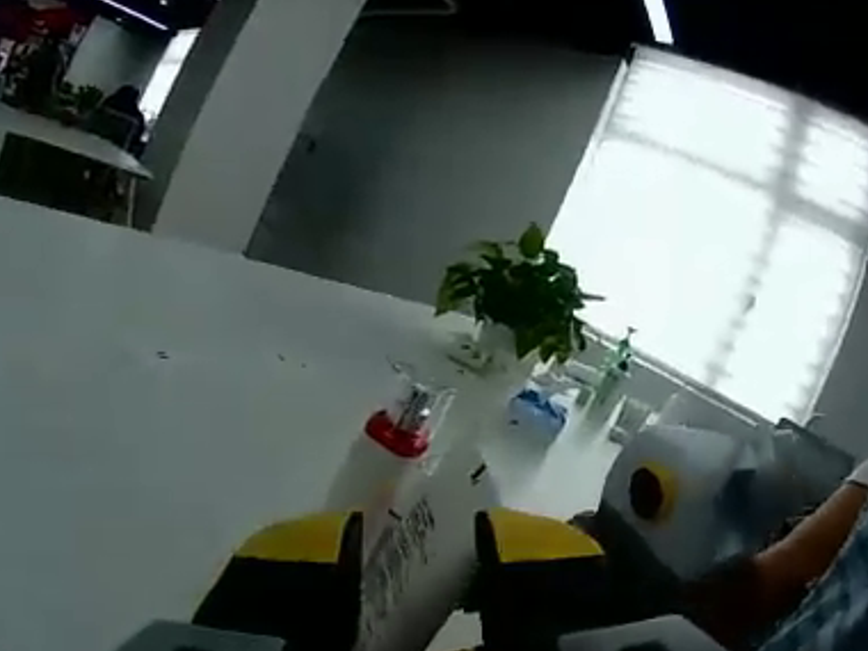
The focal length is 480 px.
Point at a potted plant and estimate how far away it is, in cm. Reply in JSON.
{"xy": [524, 295], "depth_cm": 112.7}
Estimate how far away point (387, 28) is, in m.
3.464
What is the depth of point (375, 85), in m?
3.390
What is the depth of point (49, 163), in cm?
245.0
